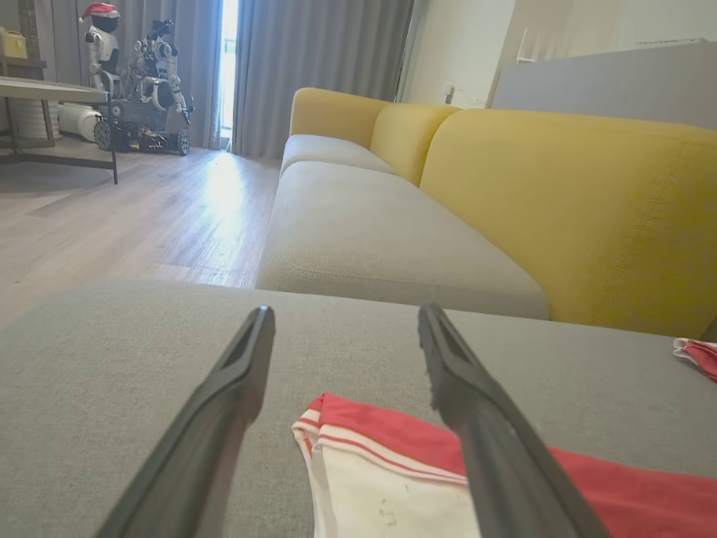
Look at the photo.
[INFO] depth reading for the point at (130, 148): 273.6 cm.
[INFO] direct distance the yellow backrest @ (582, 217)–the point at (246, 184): 217.0 cm.
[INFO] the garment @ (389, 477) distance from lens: 21.3 cm.
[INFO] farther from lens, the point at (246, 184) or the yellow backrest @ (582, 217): The point at (246, 184).
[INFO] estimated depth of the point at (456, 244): 80.9 cm.
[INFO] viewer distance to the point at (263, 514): 19.5 cm.
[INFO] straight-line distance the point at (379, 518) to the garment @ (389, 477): 2.5 cm.
